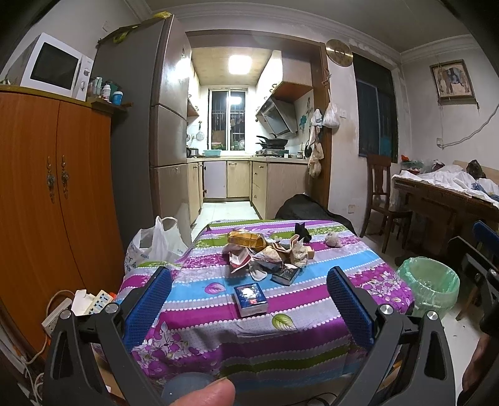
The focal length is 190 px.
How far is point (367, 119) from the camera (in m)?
1.683
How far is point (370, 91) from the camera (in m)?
1.606
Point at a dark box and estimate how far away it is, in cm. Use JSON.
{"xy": [285, 275], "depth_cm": 42.6}
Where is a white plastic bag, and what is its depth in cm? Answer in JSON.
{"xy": [156, 244], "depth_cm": 77.1}
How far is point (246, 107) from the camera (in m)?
3.561
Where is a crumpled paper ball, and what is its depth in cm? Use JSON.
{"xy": [334, 240], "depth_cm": 58.1}
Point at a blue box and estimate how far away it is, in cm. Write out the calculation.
Position in the image: (250, 300)
Opposite edges: (235, 303), (265, 296)
Size in the image = sqrt((265 - 235)**2 + (303 - 296)**2) = 31 px
Physical size ~ 5.8 cm
Distance = focal length * physical size / size in the image = 190 * 5.8 / 31 = 35.5 cm
